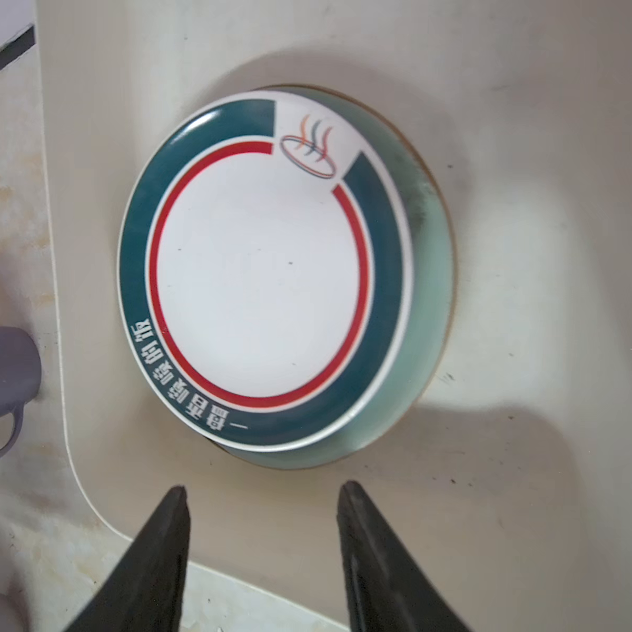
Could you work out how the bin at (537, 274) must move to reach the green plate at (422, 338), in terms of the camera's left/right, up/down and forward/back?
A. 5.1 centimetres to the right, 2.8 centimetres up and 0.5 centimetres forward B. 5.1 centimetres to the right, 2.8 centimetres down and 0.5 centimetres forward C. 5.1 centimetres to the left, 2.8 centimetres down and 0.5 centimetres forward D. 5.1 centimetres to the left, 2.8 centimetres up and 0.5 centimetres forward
C
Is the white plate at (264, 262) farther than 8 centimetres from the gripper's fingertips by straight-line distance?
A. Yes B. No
A
